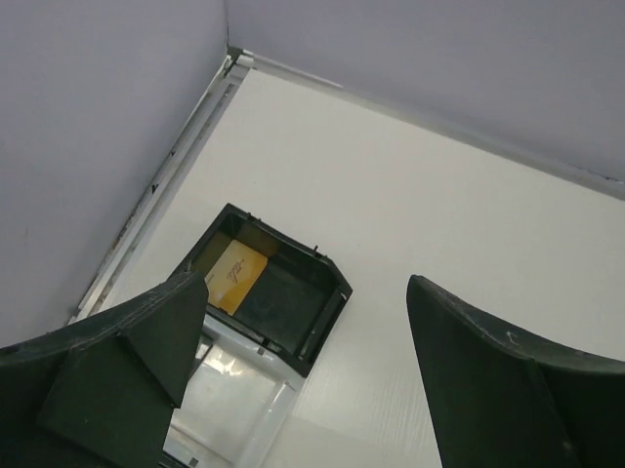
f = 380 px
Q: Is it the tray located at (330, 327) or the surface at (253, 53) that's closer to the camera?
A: The tray located at (330, 327).
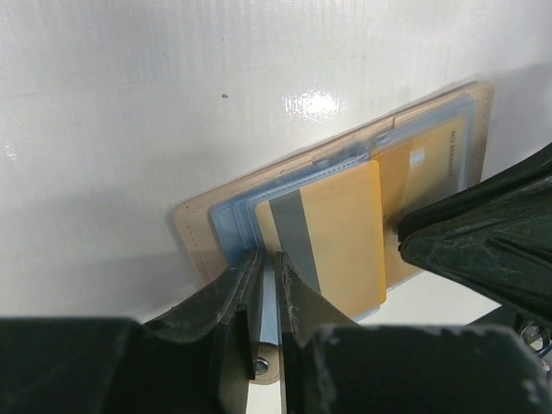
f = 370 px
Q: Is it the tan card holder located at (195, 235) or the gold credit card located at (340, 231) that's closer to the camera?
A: The tan card holder.
